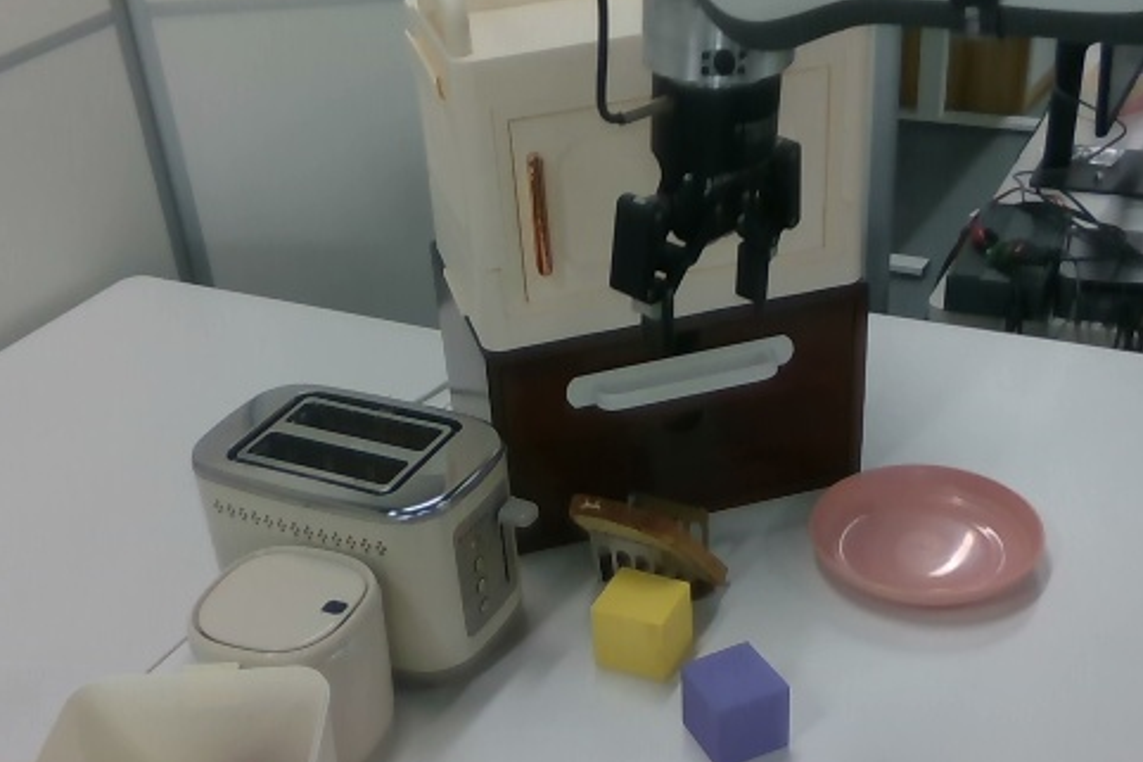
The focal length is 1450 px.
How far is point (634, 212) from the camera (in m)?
0.844
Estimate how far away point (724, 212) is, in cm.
86.9
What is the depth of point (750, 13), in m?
0.668
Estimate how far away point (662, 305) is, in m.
0.884
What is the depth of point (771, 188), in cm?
92.8
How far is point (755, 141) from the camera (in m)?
0.835
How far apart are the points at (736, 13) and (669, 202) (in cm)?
19.0
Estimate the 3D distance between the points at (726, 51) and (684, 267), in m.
0.136
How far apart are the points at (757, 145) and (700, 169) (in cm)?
3.5
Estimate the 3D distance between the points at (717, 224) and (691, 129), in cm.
6.7
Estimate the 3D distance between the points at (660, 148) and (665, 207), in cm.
3.5
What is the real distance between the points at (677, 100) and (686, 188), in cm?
5.1
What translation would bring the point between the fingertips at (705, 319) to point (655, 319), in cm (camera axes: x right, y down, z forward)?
-3.6, 0.5, -4.9
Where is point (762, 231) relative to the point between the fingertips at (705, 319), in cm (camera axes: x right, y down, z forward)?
3.3, -5.3, -2.4
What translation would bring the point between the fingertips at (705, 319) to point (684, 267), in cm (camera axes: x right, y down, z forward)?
-2.0, -2.6, -6.0
